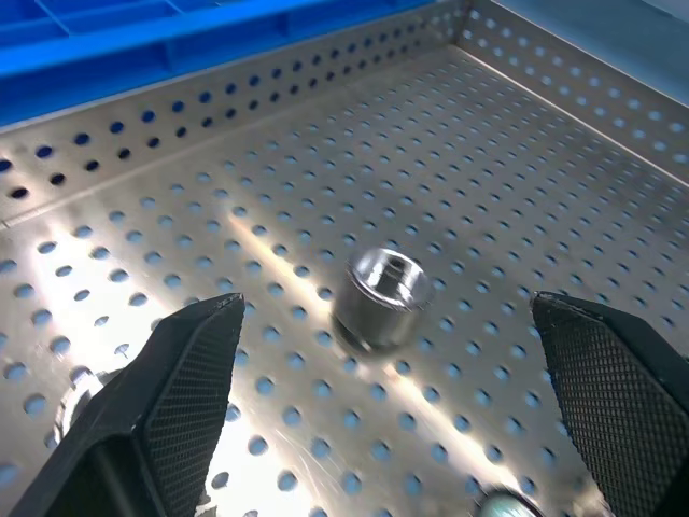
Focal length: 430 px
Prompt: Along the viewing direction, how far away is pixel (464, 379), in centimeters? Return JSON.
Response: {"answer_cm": 17.9}

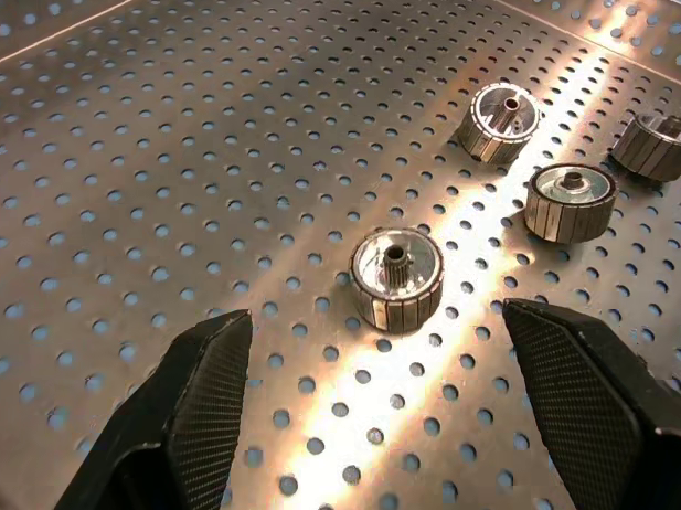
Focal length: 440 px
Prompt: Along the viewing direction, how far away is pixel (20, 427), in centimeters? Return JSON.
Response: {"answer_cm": 17.0}

